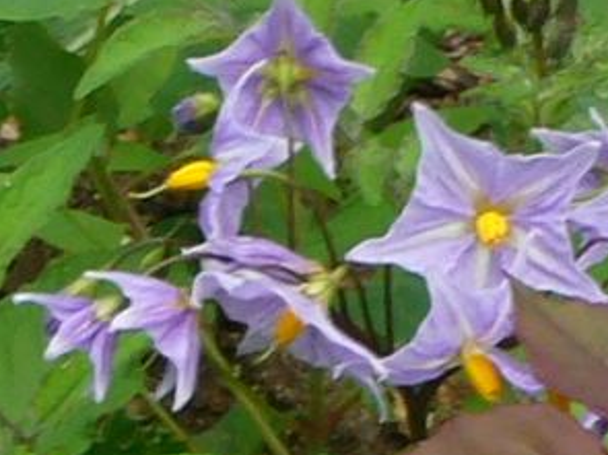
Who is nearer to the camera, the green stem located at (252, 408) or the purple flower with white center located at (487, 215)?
The closer one is the purple flower with white center.

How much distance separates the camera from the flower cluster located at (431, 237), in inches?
15.0 in, roughly.

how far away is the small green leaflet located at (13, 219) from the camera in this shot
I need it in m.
0.404 m from the camera.

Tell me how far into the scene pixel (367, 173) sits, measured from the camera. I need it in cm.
I'd say 41.2 cm.

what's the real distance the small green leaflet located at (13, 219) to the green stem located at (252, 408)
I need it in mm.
Close to 57 mm.

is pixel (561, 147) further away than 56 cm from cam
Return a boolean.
false

